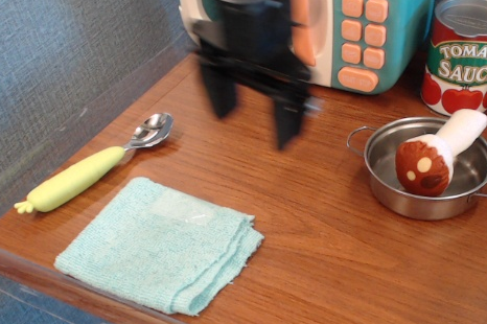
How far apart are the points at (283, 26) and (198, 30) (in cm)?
6.1
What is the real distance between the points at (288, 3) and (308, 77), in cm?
5.3
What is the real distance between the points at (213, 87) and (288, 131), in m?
0.07
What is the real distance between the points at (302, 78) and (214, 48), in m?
0.08
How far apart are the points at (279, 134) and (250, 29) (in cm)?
7.5
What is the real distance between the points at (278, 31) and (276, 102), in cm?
4.6
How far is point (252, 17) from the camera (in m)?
0.38
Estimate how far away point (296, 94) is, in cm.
41.3
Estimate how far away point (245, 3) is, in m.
0.37
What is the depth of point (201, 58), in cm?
43.6
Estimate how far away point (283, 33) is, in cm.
41.9
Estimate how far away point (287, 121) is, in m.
0.42
